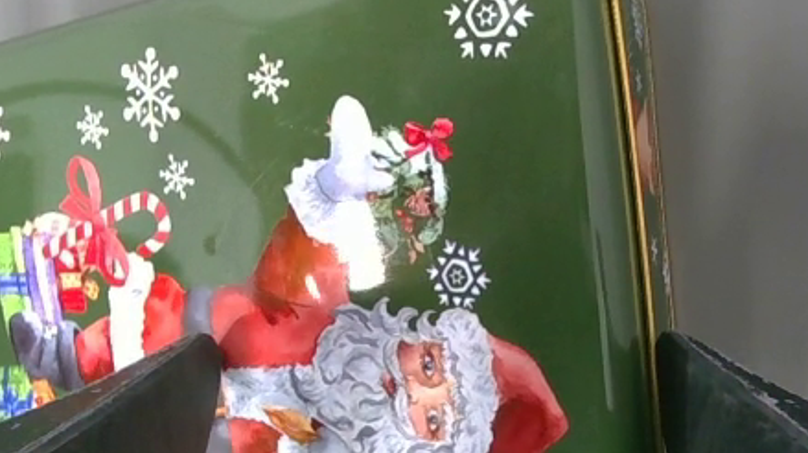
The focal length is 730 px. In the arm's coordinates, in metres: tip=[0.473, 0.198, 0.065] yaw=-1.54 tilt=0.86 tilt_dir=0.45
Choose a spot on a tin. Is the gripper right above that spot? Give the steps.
Tin: pixel (365, 162)
Where the gripper would land: (432, 351)
Error right in the picture: about -0.010 m
Error up in the picture: about 0.037 m
Picture right, in the arm's axes = (cos(yaw), sin(yaw)) = (cos(-1.54), sin(-1.54)) = (0.031, -1.000)
Picture up, in the arm's axes = (-sin(yaw), cos(yaw)) = (1.000, 0.031)
Move = error right * picture right + error up * picture up = -0.010 * (0.031, -1.000) + 0.037 * (1.000, 0.031) = (0.037, 0.011) m
Goal = tip + move = (0.473, 0.198) + (0.037, 0.011) = (0.510, 0.209) m
Distance to move = sqrt(0.037^2 + 0.011^2) = 0.039 m
Lined up (within 0.02 m)? 0.039 >= 0.02, so no
